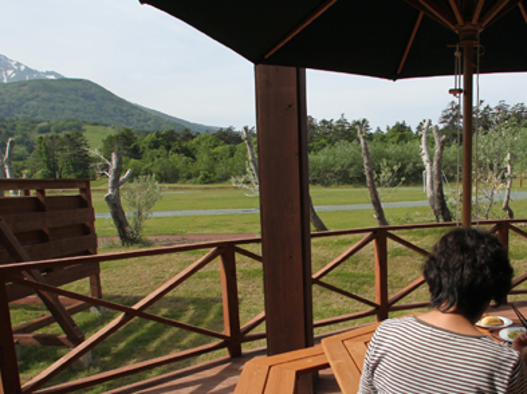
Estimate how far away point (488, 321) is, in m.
2.105
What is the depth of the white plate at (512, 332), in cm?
192.0
